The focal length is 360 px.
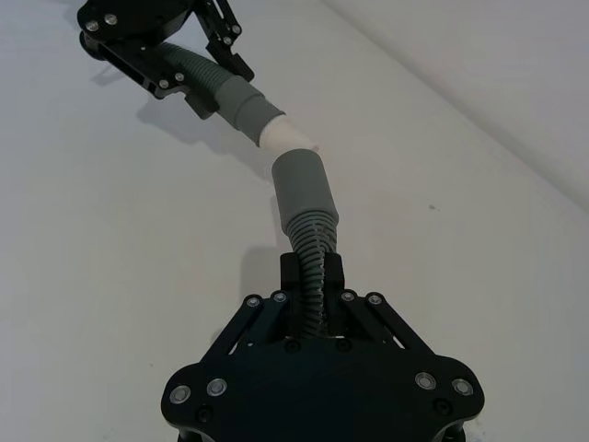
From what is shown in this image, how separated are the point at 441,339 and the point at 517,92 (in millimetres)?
309

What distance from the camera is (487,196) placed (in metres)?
0.301

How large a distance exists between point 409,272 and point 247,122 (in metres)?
0.147

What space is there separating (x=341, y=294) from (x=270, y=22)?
15.81 inches

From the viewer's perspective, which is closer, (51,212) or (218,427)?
(218,427)

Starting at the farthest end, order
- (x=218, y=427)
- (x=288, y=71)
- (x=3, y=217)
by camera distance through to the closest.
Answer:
1. (x=288, y=71)
2. (x=3, y=217)
3. (x=218, y=427)

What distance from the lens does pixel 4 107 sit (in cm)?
28.2

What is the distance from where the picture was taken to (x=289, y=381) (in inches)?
3.94

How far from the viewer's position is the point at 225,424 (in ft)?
0.302

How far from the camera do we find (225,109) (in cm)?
19.4

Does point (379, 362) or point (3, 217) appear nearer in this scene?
point (379, 362)

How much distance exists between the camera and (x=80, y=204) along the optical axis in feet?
0.793

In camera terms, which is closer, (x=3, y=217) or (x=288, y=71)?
(x=3, y=217)

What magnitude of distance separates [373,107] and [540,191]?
16.9 cm

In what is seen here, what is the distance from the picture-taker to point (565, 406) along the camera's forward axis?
0.684 feet

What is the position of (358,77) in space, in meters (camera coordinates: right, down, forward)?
(0.066, -0.153, 0.386)

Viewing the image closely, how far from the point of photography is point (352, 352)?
110 millimetres

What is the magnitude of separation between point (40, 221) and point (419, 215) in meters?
0.264

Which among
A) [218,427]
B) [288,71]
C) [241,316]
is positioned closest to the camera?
[218,427]

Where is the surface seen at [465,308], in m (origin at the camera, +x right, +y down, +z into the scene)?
(0.111, 0.057, 0.237)

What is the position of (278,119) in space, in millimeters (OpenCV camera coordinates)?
(-9, -53, 187)

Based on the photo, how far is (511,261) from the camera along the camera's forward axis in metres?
0.265

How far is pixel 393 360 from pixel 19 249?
0.745ft
